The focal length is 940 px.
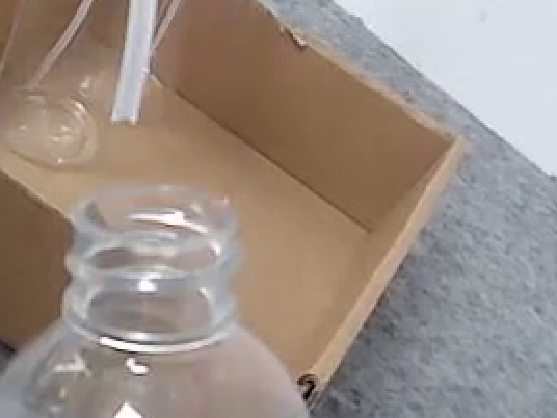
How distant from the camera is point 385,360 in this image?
0.289m

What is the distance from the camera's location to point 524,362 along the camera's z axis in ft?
1.044

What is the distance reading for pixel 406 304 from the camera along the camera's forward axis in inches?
12.27

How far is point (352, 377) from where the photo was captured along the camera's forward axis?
0.914 ft

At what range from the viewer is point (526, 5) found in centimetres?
45.3
